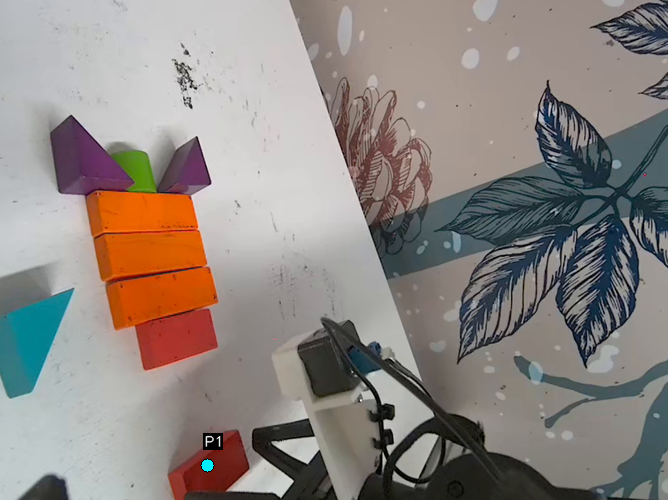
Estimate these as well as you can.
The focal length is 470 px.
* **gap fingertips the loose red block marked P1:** 26.2 cm
